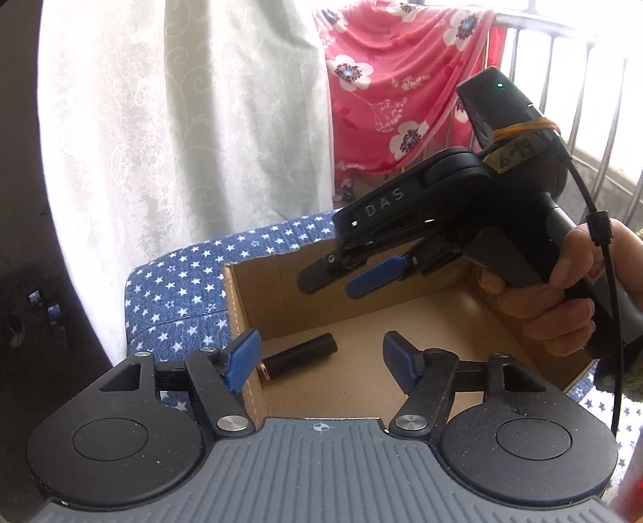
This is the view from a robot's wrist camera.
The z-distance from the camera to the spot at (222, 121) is 27.7 inches.
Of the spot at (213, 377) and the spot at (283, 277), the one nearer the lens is the spot at (213, 377).
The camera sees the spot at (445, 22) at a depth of 33.4 inches.
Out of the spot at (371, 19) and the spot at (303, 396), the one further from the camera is the spot at (371, 19).
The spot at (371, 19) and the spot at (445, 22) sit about 16.1 inches from each other.
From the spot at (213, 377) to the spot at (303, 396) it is 7.5 inches.
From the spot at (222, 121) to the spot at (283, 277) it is 24.8 inches.
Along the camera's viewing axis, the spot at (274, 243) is 18.3 inches out.
